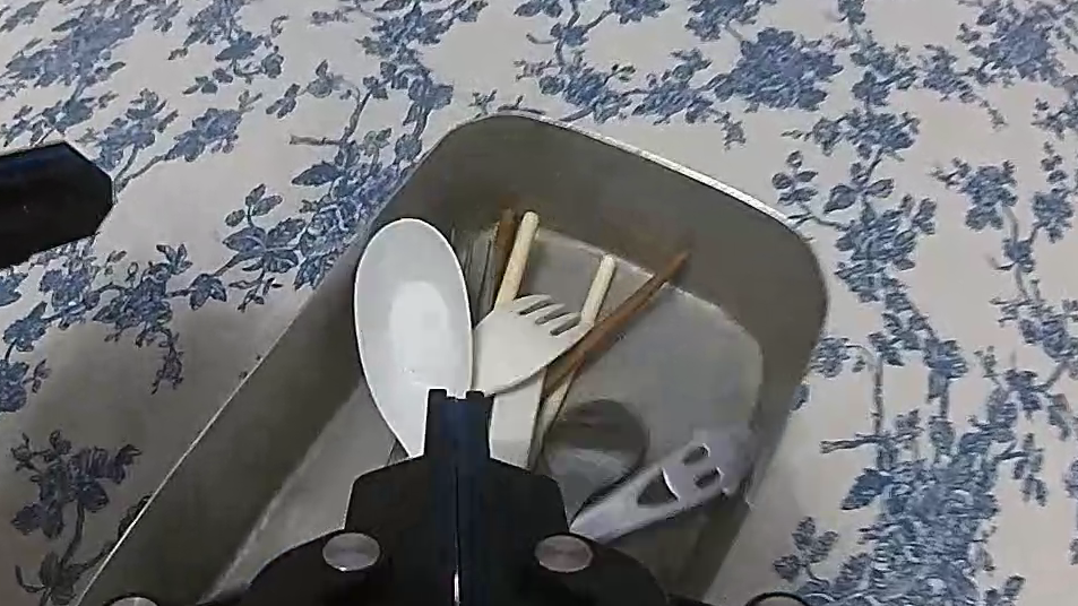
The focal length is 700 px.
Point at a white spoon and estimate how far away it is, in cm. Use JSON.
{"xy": [411, 303], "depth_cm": 18.8}
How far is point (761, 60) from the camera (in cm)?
29.6
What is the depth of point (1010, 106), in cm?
27.1
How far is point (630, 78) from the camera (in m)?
0.29
